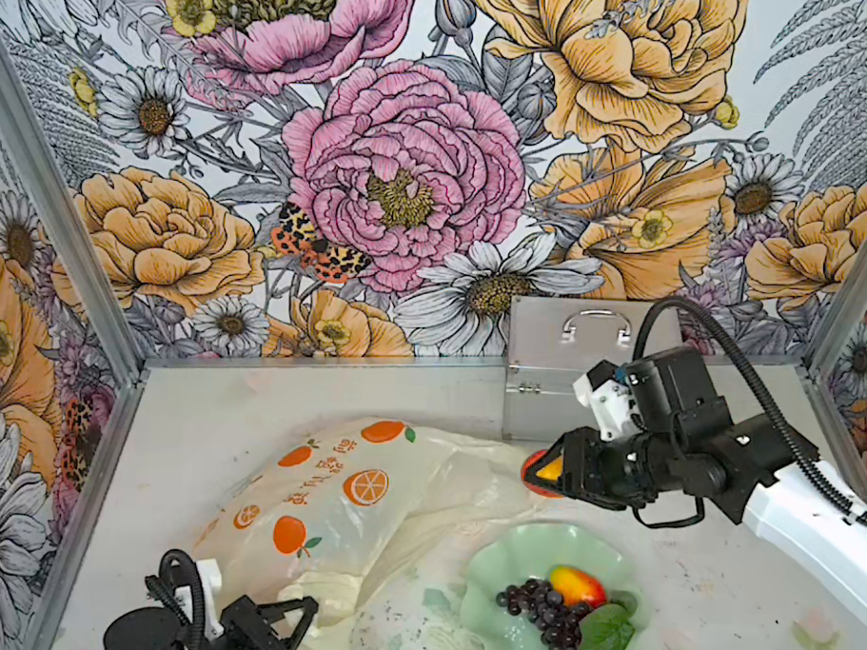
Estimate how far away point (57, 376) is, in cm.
106.2
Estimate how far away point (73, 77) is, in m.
0.919
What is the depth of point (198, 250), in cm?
112.1
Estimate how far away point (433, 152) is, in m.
1.001
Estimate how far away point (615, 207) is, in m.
1.068
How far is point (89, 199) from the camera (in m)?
1.049
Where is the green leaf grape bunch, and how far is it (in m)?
(593, 635), 0.848 m
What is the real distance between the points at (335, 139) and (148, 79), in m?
0.242
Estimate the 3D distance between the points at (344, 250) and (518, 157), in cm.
30.0
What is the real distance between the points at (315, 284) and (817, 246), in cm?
79.1
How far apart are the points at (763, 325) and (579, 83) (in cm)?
55.7
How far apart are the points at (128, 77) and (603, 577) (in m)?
0.886
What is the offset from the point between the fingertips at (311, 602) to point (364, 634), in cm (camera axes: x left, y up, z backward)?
-3.5, -8.4, -17.9
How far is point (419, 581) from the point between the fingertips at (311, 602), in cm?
24.6
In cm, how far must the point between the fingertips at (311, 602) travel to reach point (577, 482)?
30.2
